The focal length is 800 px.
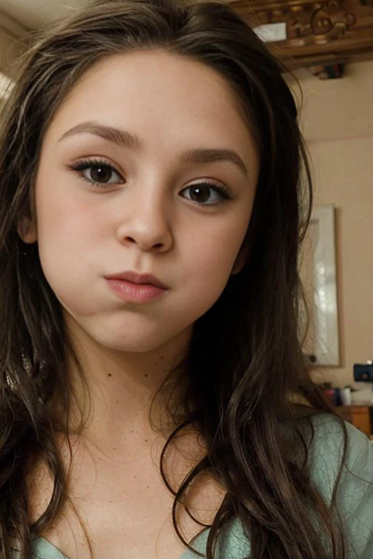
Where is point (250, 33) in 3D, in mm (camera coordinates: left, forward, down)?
(-66, 828, -256)

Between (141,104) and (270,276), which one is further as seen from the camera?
(270,276)

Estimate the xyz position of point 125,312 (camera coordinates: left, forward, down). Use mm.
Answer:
(53, 686, 28)

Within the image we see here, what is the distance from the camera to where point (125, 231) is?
26.4 inches

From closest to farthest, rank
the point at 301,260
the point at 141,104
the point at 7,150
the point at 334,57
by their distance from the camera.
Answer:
the point at 141,104, the point at 7,150, the point at 301,260, the point at 334,57

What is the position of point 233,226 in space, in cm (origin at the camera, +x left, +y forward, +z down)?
(-4, 75, -5)

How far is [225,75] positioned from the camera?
30.3 inches

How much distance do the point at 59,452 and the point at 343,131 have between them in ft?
11.2

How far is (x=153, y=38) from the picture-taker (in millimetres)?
757

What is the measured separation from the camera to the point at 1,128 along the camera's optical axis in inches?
33.2

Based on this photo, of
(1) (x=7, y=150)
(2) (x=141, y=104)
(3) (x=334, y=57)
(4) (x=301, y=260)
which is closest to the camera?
(2) (x=141, y=104)

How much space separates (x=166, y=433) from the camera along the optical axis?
0.82m

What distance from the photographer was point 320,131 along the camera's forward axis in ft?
13.2

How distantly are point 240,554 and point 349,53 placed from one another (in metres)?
3.19

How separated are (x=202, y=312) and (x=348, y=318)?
3.30m

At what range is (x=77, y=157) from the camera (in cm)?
71

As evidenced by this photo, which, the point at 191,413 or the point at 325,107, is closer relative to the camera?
the point at 191,413

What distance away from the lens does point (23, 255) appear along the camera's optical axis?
850mm

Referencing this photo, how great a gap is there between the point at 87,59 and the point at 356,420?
3.01 meters

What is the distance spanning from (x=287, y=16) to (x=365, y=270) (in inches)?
49.4

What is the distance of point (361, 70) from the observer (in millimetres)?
3959

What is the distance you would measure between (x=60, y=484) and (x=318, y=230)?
3.34m

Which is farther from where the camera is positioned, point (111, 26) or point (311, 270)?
point (311, 270)
